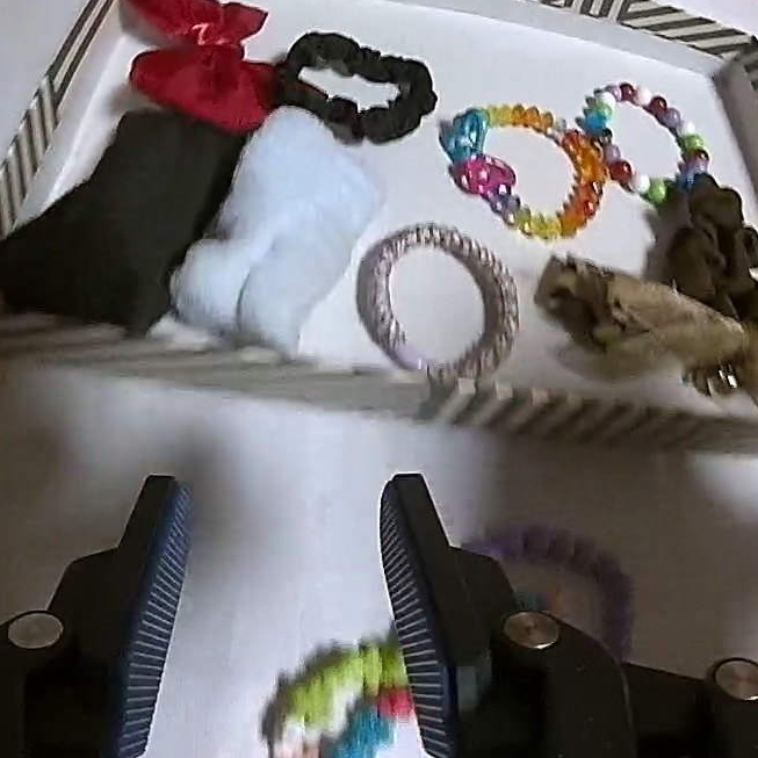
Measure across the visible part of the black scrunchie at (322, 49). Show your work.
True size ~ 6.5 cm
Edges: (278, 63), (426, 115)
Size in pixels = sqrt((426 - 278)**2 + (115 - 63)**2) = 157 px
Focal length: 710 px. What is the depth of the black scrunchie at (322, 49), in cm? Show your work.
Depth = focal length * true size / size in pixels = 710 * 6.5 / 157 = 29.4 cm
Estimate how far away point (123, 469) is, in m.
0.214
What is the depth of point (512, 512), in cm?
21.3
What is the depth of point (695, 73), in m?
0.330
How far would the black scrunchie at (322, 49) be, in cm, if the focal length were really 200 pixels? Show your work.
Depth = focal length * true size / size in pixels = 200 * 6.5 / 157 = 8.3 cm
